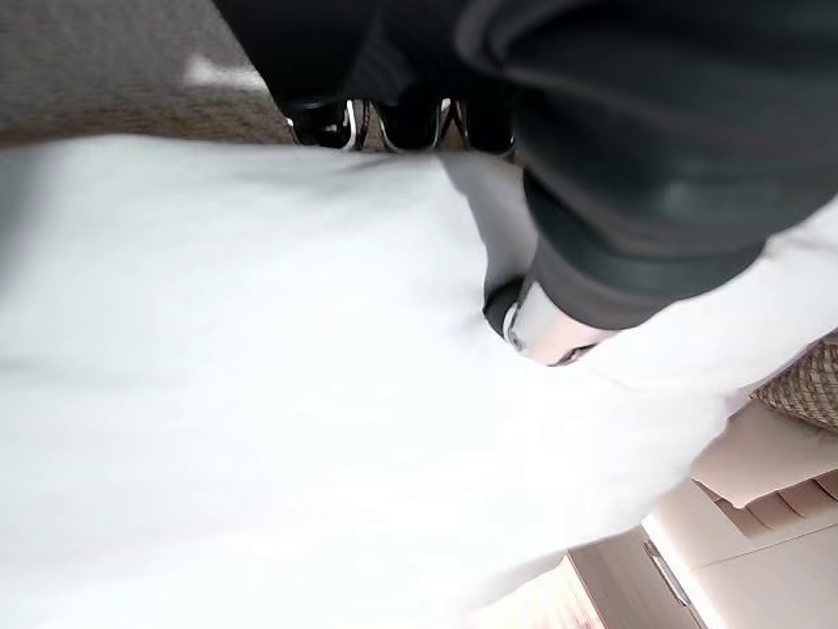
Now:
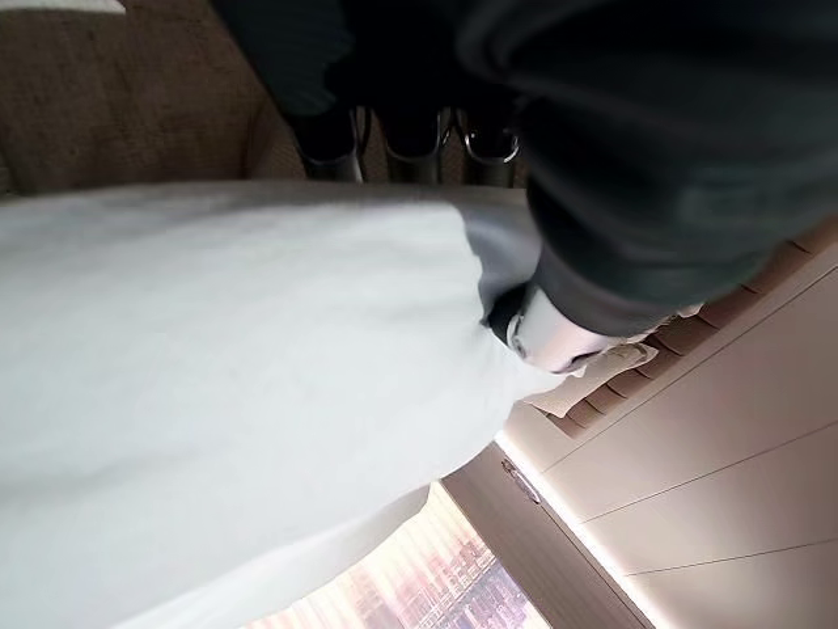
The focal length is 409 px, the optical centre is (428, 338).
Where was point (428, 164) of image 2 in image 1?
moved
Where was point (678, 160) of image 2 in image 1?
on the gripper
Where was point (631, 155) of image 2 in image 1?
on the gripper
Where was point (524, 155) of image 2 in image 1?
on the gripper
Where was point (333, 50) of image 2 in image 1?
moved
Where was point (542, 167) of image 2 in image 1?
on the gripper
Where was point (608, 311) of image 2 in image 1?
on the gripper
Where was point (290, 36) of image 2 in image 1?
moved
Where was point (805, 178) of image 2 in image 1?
on the gripper
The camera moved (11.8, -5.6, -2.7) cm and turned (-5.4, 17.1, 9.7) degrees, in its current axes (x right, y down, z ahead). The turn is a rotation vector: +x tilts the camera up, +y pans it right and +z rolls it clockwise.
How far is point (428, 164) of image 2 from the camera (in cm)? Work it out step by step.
Same point in image 1: it moved, so can't triangulate
Estimated depth ≈ 12.6 cm
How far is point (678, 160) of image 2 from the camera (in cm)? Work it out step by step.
Same point in image 1: it moves with the camera, so can't triangulate
Estimated depth ≈ 5.8 cm
